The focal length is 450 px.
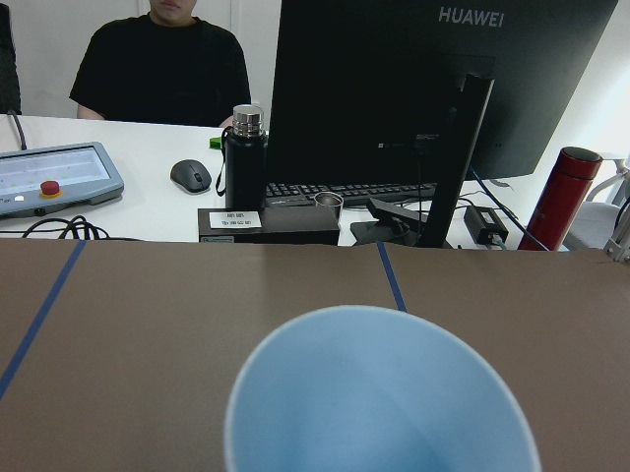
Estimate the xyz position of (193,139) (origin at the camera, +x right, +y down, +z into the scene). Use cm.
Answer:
(-29.8, -23.3, 111.1)

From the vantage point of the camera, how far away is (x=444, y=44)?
0.629 metres

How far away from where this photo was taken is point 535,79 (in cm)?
71.3

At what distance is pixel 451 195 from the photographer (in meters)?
0.700

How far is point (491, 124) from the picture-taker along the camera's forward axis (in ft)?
2.416

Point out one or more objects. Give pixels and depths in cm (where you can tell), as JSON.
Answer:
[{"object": "seated person", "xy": [162, 64], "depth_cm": 136.7}, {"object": "red bottle", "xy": [560, 202], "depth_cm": 73.4}, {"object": "black bottle", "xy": [244, 158], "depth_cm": 70.7}, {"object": "monitor", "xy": [433, 88], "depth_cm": 66.5}, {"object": "pale blue cup", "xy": [379, 394]}]

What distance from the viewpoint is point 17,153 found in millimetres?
881

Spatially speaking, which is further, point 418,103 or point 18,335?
point 418,103

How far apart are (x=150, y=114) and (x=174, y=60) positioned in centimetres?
17.9

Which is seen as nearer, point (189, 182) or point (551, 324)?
point (551, 324)

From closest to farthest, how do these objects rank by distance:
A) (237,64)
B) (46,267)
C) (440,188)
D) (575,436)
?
(575,436) < (46,267) < (440,188) < (237,64)

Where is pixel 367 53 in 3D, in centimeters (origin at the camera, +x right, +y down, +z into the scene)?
(7.1, -24.4, 61.3)

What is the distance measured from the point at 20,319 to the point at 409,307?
1.365 feet

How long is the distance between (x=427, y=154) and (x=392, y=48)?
18.5 cm

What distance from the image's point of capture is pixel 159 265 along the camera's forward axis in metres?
0.546

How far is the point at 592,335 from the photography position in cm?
53.4

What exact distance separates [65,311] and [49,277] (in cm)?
6.3

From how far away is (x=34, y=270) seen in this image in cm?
51.5
